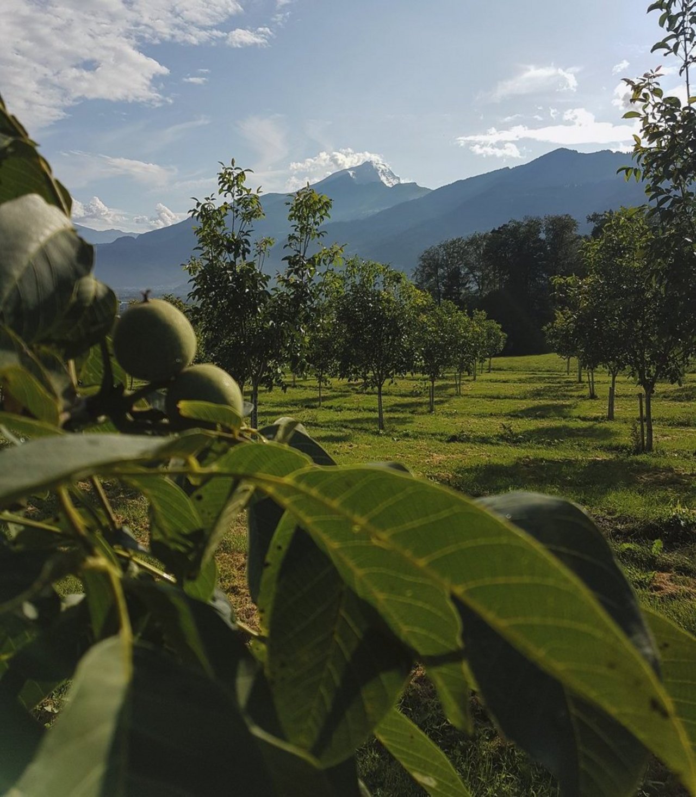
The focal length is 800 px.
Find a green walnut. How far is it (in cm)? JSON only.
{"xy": [154, 340], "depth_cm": 43.4}
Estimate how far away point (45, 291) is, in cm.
42.8
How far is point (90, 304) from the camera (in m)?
0.43
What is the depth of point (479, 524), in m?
0.42
